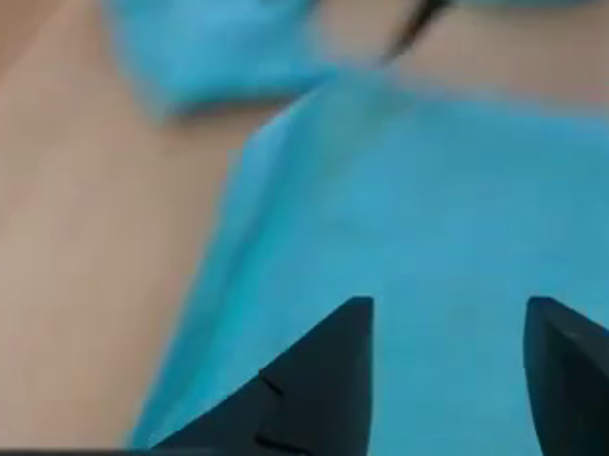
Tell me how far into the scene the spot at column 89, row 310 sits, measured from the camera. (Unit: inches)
I'd estimate 9.7 inches.
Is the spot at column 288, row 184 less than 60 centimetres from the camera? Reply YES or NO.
YES
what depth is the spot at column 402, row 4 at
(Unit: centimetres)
31.5 centimetres or so.
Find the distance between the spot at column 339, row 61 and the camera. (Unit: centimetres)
It's roughly 29.9 centimetres from the lens.
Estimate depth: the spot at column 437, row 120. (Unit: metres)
The camera is 0.273 metres from the spot at column 437, row 120.
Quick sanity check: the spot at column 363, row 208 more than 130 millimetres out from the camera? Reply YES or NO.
YES
